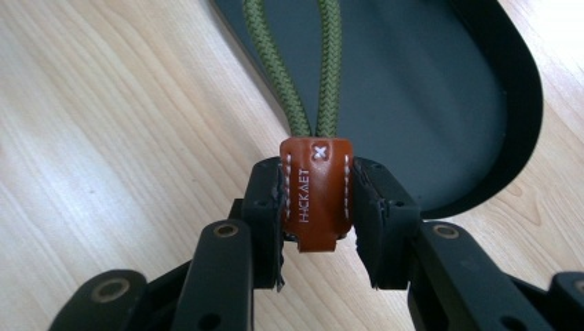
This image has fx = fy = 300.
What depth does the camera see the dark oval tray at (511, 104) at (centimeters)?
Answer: 21.6
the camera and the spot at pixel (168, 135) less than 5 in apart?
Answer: no
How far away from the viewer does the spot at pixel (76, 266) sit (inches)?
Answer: 8.3
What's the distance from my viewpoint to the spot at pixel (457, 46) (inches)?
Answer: 8.8
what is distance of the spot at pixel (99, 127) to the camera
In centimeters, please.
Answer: 21.6
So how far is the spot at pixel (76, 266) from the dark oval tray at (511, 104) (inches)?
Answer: 13.1
